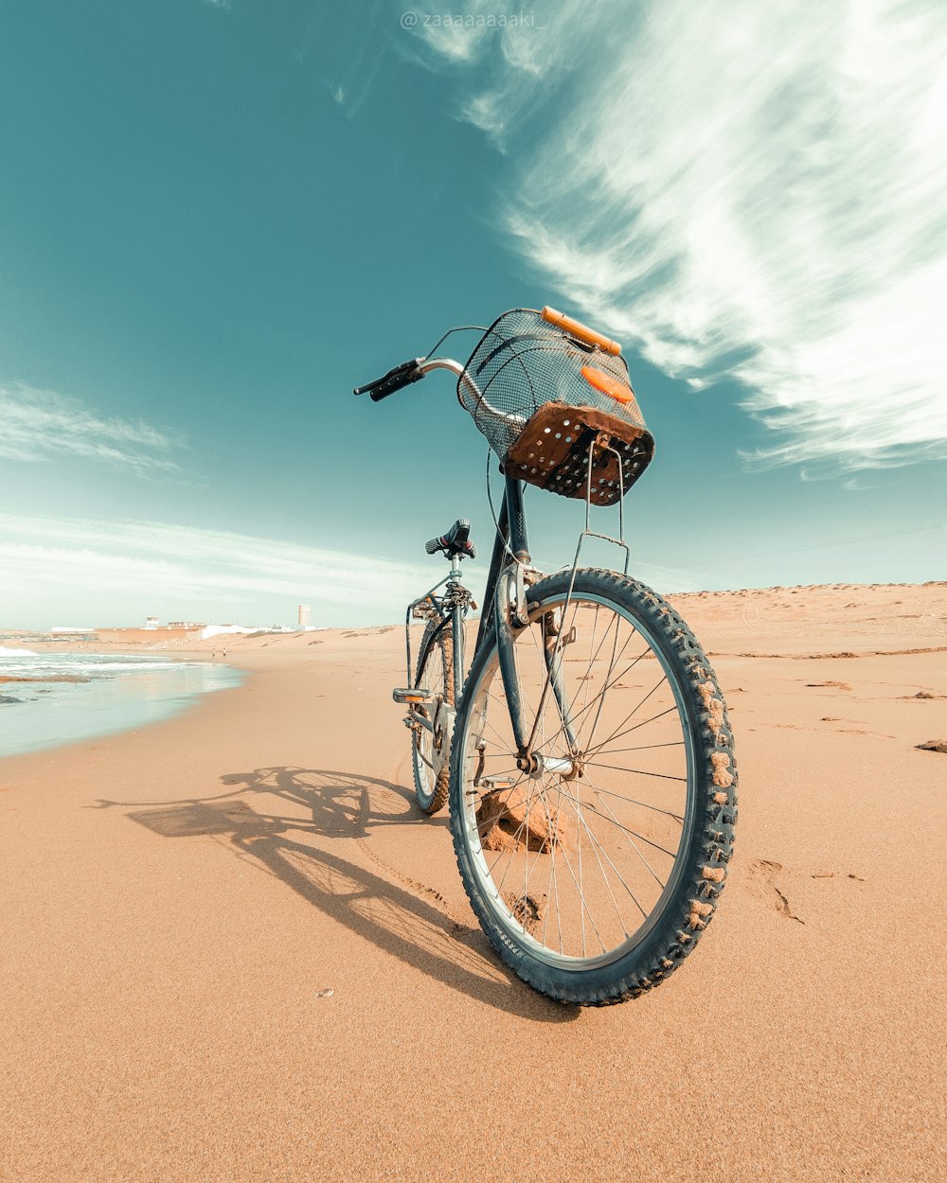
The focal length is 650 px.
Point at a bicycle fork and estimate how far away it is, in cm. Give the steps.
Pixel: (510, 678)
Edges: (510, 564), (550, 770)
Size in pixels = √((550 - 510)² + (770 - 564)²) = 210 px
Physical size ≈ 33.3 cm
Depth = focal length · physical size / size in pixels = 650 · 33.3 / 210 = 103.1 cm
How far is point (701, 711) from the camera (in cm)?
70.3
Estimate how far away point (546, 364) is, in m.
0.986
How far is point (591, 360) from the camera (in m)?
0.991
